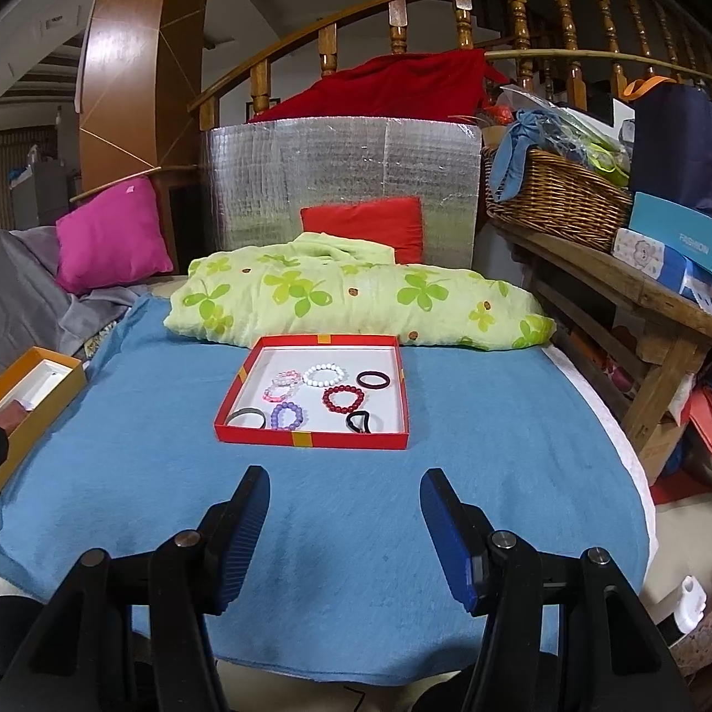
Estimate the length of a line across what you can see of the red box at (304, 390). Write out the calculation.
Actual span ≈ 28.8 cm
Endpoints: (229, 389), (405, 392)
Apparent span = √((405 - 229)² + (392 - 389)²) = 176 px
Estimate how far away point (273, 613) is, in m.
0.27
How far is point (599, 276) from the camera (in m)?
0.48
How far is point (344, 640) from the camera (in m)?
0.25
